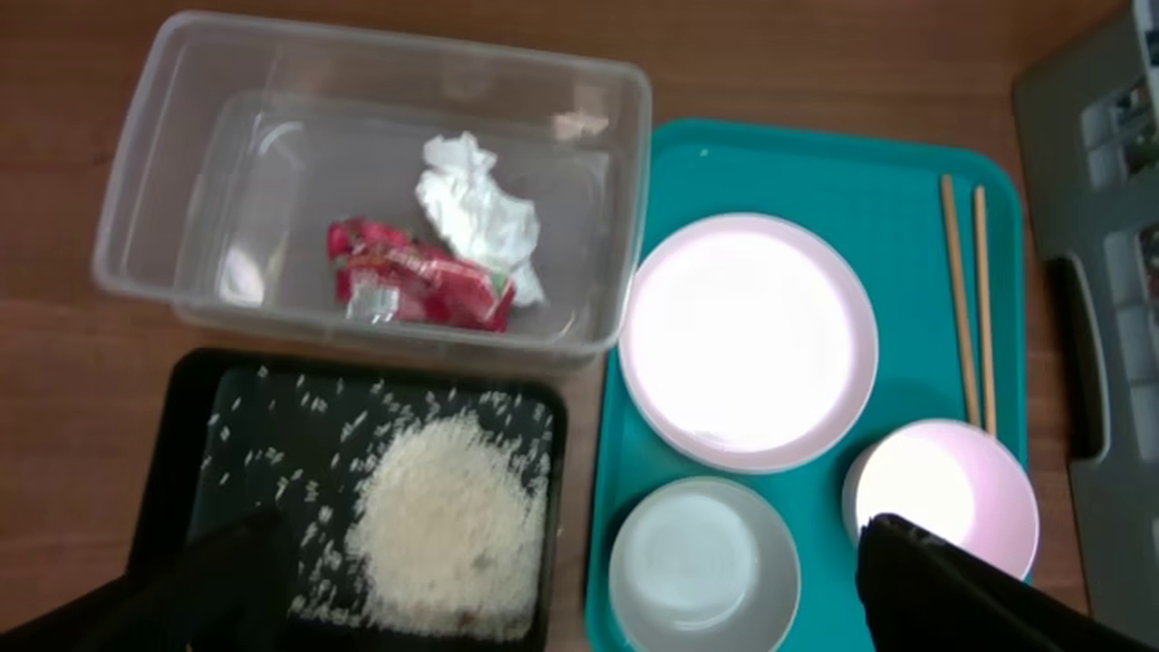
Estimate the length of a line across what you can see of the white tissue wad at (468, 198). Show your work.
Physical size ≈ 13.5 cm
Endpoints: (425, 144), (542, 289)
Size in pixels = √((542 − 425)² + (289 − 144)²) = 186 px
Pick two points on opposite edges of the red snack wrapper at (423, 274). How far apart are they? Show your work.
Physical size ≈ 12.3 cm
Endpoints: (336, 267), (511, 281)
Size in pixels = √((511 − 336)² + (281 − 267)²) = 176 px
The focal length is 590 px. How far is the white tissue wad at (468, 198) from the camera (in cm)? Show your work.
Depth = focal length × physical size ÷ size in pixels = 590 × 13.5 ÷ 186 = 42.8 cm
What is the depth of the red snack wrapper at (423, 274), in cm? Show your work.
Depth = focal length × physical size ÷ size in pixels = 590 × 12.3 ÷ 176 = 41.2 cm
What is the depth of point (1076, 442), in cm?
43.3
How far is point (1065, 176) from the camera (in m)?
0.435
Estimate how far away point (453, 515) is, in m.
0.412
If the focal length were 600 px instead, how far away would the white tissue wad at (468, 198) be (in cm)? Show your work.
Depth = focal length × physical size ÷ size in pixels = 600 × 13.5 ÷ 186 = 43.5 cm
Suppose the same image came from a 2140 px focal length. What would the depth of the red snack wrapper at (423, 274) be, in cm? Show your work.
Depth = focal length × physical size ÷ size in pixels = 2140 × 12.3 ÷ 176 = 149.6 cm
